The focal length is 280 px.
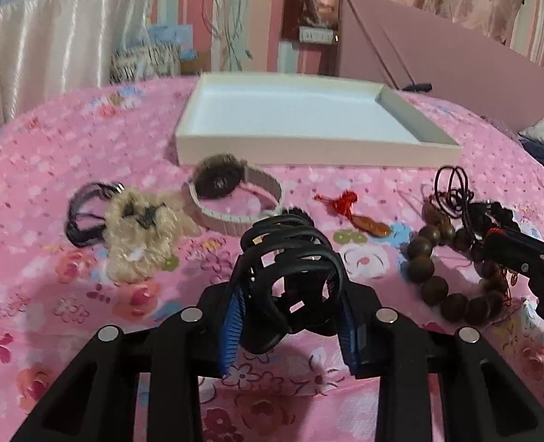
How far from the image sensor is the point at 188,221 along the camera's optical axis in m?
0.19

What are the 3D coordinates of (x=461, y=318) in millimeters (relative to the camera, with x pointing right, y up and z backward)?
(122, -68, -147)

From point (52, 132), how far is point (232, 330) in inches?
15.18

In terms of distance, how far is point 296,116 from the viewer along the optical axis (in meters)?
0.37

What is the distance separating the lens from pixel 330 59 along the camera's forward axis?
1.04 metres

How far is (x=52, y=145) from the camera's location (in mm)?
264

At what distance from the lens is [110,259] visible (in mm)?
158

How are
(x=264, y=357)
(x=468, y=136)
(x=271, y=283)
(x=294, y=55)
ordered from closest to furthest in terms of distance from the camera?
(x=271, y=283)
(x=264, y=357)
(x=468, y=136)
(x=294, y=55)

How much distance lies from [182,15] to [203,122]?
0.93 metres

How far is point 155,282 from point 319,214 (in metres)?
0.13

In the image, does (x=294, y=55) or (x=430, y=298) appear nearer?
(x=430, y=298)

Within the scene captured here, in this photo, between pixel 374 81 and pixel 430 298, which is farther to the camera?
pixel 374 81

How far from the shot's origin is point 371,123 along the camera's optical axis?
376 millimetres

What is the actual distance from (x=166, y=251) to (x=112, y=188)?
0.334 ft

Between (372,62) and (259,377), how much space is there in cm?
118.7

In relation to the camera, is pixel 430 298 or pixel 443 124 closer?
pixel 430 298

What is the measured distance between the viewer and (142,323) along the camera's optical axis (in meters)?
0.14

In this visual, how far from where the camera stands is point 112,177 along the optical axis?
239 millimetres

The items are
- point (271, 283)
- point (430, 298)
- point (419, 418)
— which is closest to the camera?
point (419, 418)

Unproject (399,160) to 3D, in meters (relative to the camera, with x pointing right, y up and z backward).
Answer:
(0.139, 0.065, -0.281)

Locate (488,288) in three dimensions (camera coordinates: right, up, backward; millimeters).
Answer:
(163, -56, -164)

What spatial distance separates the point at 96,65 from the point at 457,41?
148.7cm

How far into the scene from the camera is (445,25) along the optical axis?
2.955 ft
